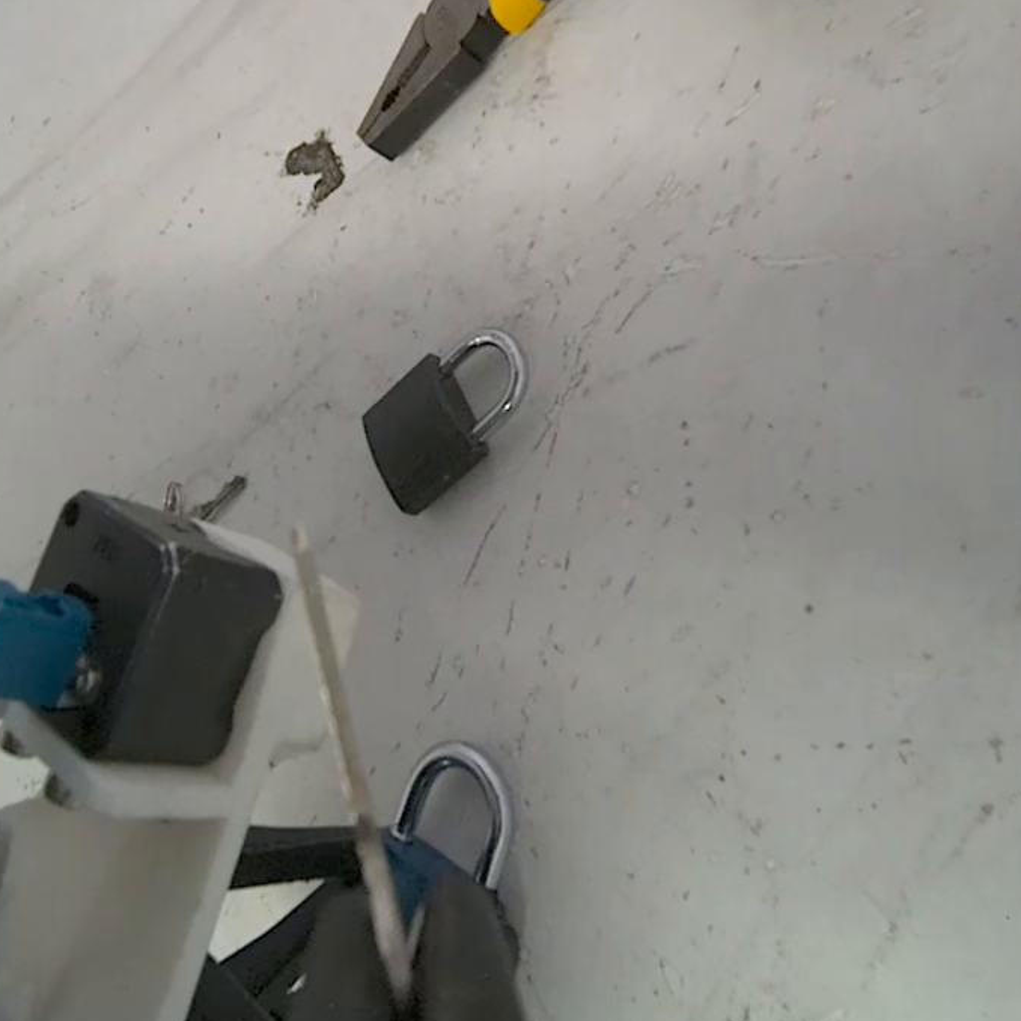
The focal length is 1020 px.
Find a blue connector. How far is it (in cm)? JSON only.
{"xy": [26, 627], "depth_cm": 14.1}
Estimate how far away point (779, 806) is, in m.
0.21
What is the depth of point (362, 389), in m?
0.31
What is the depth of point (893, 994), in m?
0.19
